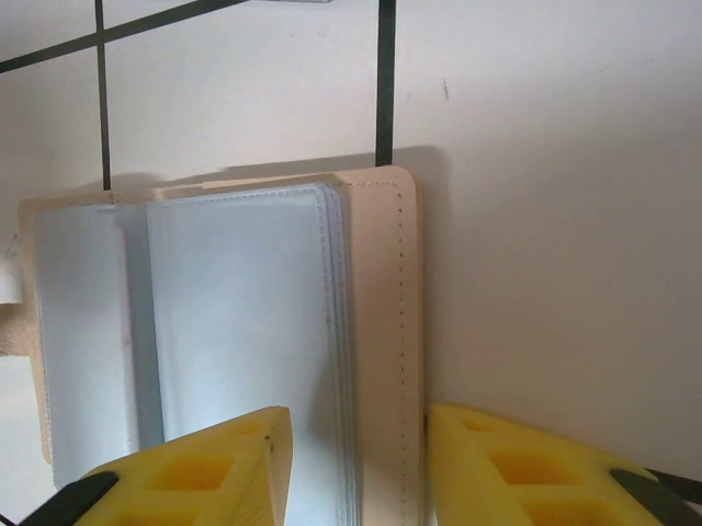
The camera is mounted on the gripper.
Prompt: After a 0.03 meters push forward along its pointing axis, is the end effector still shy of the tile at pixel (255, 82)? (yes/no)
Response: Yes.

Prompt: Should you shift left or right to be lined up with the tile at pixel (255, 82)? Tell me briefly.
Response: The tile at pixel (255, 82)? left.

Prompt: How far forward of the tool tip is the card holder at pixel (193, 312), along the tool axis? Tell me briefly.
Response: 0.029 meters forward.

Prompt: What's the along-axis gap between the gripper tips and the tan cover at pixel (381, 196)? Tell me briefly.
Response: I'd say 0.021 meters.

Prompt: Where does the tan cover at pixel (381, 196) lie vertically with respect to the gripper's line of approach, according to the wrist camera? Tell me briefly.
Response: 0.045 meters up in the wrist view.

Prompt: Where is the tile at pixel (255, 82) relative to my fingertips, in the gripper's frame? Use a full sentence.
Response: It's 0.027 meters to the left, 0.066 meters up and 0.051 meters forward in the gripper's frame.

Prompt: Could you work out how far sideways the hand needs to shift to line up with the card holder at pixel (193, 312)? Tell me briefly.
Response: 0.044 meters to the left, more or less.

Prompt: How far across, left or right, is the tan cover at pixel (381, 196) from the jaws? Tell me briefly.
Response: It's 0.004 meters to the right.

